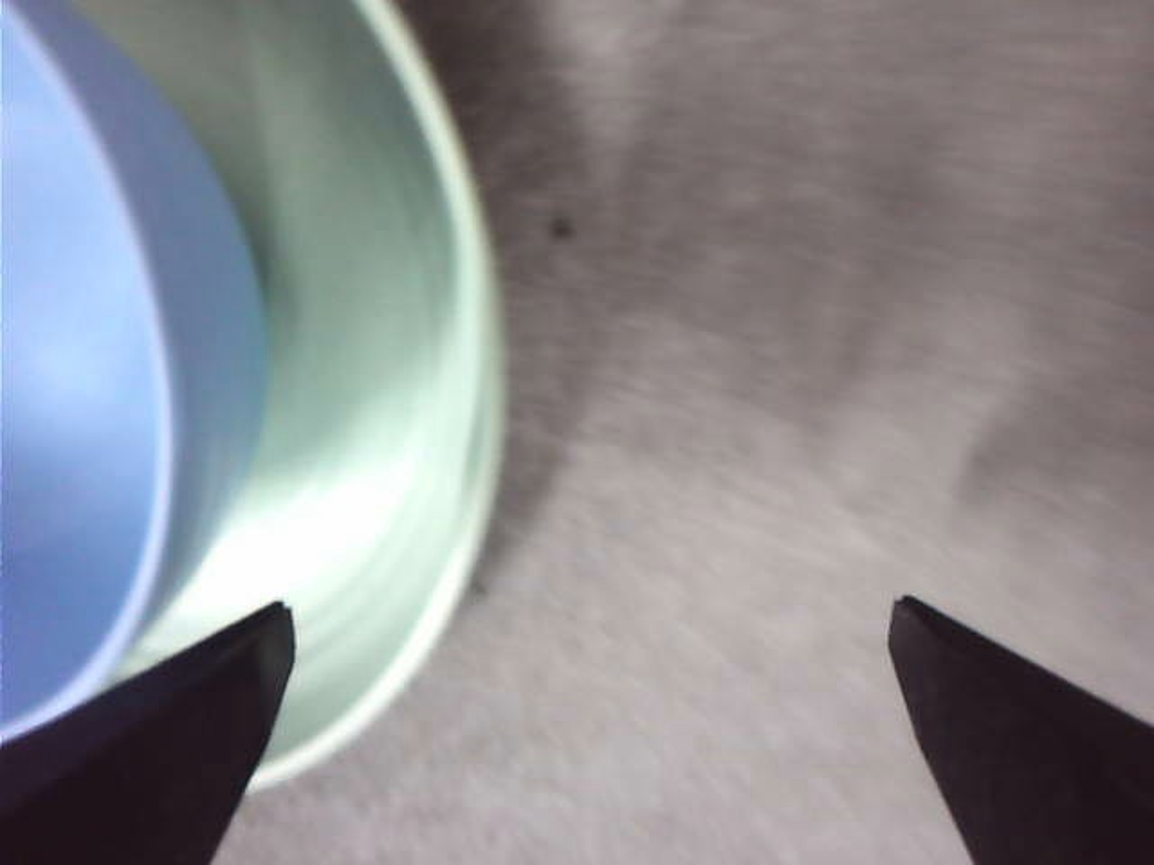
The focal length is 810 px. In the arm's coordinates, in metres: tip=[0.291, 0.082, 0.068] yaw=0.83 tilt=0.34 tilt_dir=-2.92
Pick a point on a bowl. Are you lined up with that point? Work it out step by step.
Bowl: pixel (82, 399)
Spot straight below the gripper: (653, 543)
Offset right in the picture ≈ -0.124 m
Offset up in the picture ≈ 0.025 m
Picture right, in the arm's axes = (cos(yaw), sin(yaw)) = (cos(0.83), sin(0.83)) = (0.675, 0.738)
Picture up, in the arm's axes = (-sin(yaw), cos(yaw)) = (-0.738, 0.675)
Move = offset right × picture right + offset up × picture up = -0.124 × (0.675, 0.738) + 0.025 × (-0.738, 0.675) = (-0.102, -0.075) m
Goal = tip + move = (0.291, 0.082) + (-0.102, -0.075) = (0.189, 0.007) m
Distance to move = √((-0.102)² + (-0.075)²) = 0.127 m
Lined up (within 0.02 m)? 0.127 ≥ 0.02, so no
